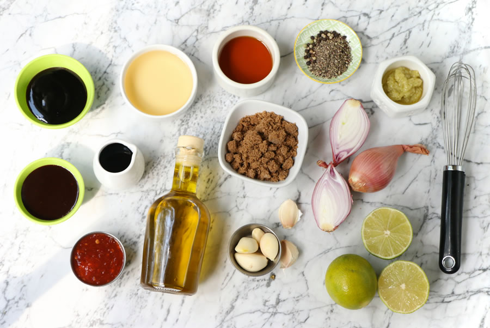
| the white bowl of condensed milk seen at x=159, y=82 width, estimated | 8.0 centimeters |
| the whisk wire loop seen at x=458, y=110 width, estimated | 3.5 centimeters |
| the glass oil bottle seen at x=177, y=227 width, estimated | 6.0 centimeters |
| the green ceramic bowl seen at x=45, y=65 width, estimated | 8.0 centimeters |
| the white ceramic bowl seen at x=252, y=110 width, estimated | 8.5 centimeters |
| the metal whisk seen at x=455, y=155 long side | 21.9 centimeters |
